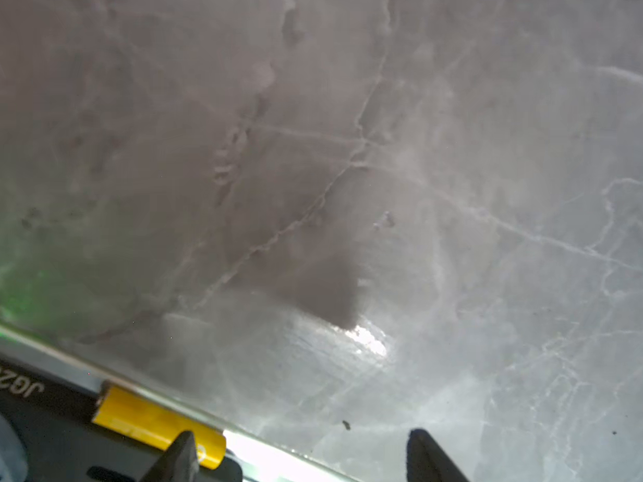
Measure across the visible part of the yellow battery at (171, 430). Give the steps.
Actual span ~ 4.4 cm
Endpoints: (97, 401), (224, 452)
Apparent span = sqrt((224 - 97)**2 + (452 - 401)**2) = 137 px
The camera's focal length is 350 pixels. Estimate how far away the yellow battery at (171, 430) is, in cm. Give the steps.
Depth = focal length * actual span / apparent span = 350 * 4.4 / 137 = 11.2 cm
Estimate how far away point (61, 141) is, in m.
0.086
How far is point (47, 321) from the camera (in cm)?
10.1
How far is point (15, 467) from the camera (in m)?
0.099
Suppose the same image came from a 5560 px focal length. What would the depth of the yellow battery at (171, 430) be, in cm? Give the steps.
Depth = focal length * actual span / apparent span = 5560 * 4.4 / 137 = 178.6 cm
